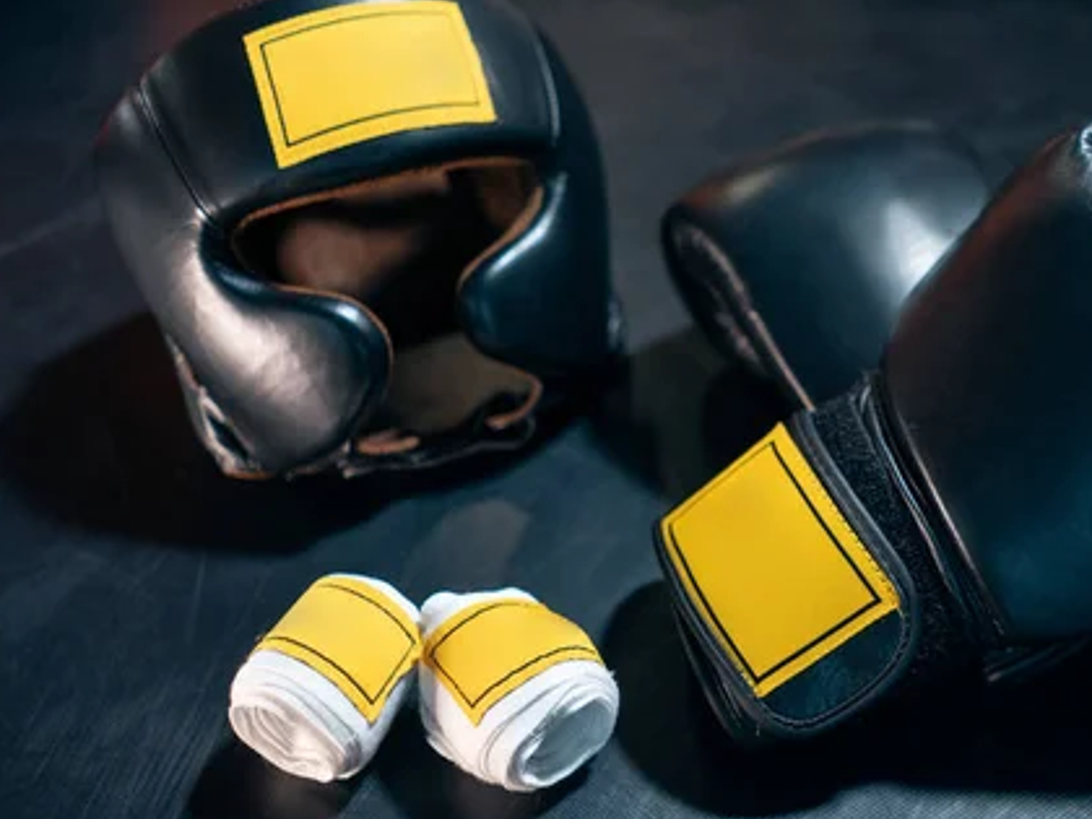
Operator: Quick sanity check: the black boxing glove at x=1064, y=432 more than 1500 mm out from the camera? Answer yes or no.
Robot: No
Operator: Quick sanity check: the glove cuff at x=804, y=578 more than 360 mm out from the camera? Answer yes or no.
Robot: Yes
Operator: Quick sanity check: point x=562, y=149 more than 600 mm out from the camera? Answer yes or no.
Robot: Yes
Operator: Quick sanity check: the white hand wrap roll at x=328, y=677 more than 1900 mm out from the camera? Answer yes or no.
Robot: No
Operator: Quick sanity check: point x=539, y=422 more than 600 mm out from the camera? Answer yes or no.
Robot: Yes
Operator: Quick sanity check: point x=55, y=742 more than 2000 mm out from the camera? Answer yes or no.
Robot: No
